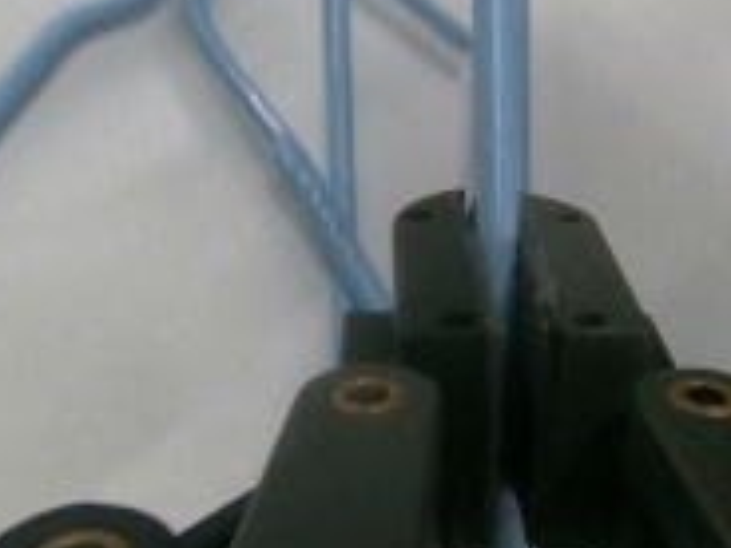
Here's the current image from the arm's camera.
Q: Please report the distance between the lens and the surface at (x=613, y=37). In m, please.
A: 0.213 meters
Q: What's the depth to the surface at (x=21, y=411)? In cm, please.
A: 12.6 centimeters
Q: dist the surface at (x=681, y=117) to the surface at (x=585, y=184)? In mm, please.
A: 42 millimeters
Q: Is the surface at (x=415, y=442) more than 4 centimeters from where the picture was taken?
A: yes
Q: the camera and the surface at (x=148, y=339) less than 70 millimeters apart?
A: no
